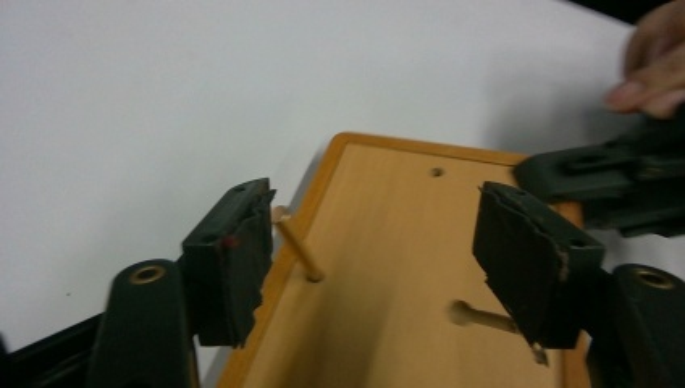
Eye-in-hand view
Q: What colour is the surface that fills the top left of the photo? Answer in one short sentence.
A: The surface is white.
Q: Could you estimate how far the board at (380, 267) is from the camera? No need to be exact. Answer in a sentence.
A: The z-distance from the camera to the board at (380, 267) is 6 inches.
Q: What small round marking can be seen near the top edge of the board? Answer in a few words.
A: A small dark hole
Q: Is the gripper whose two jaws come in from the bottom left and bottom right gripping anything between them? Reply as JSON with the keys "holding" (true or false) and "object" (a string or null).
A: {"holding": false, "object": null}
